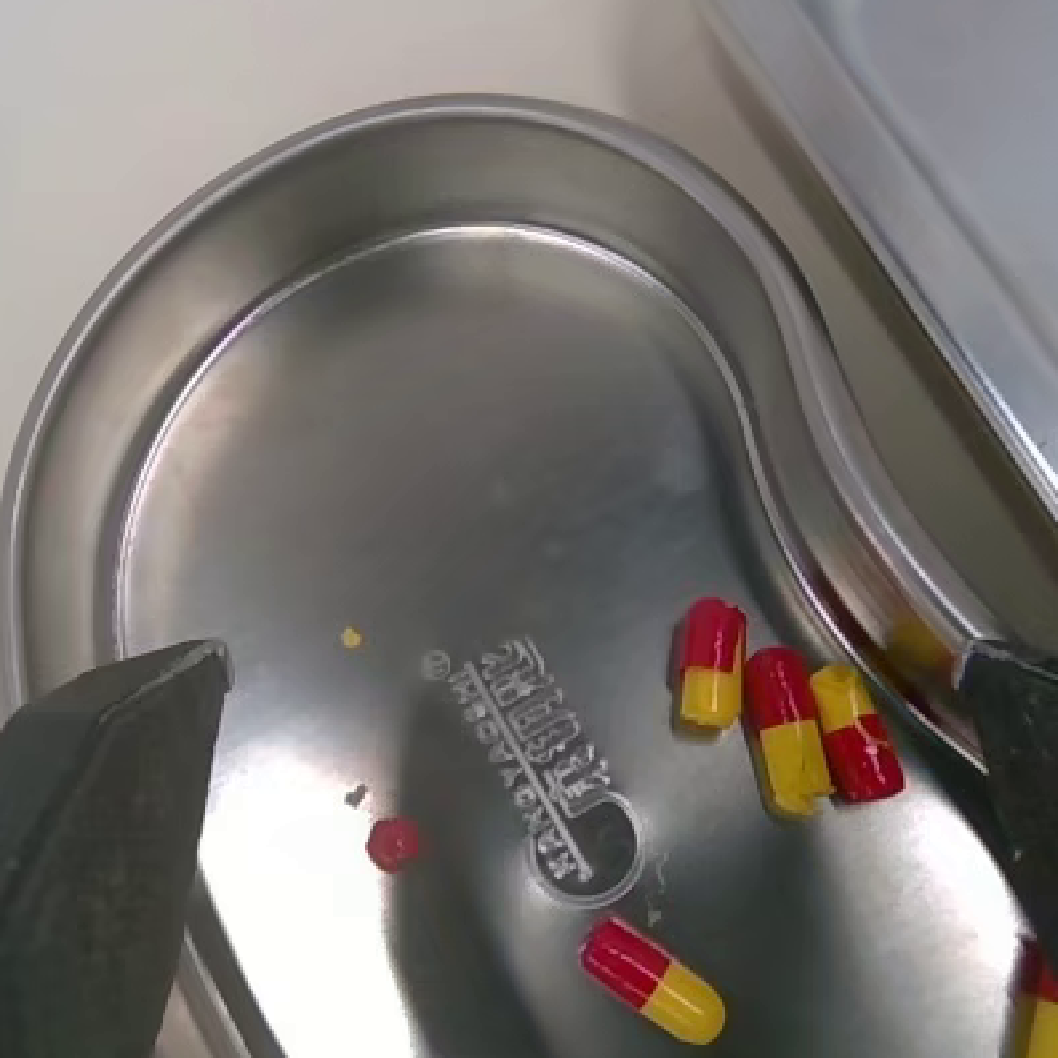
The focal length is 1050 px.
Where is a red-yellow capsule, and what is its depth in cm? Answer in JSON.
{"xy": [619, 955], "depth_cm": 12.9}
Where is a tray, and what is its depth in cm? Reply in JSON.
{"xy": [465, 387], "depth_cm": 16.3}
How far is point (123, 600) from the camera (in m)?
0.15
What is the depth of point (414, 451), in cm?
16.1
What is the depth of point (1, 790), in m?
0.07
